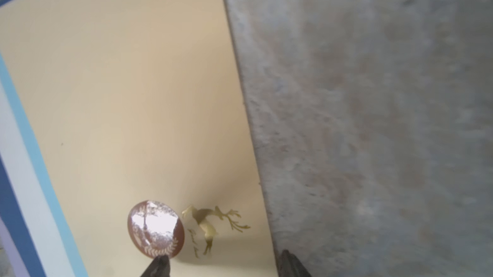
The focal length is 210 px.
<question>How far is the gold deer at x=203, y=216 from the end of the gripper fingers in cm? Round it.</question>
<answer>2</answer>
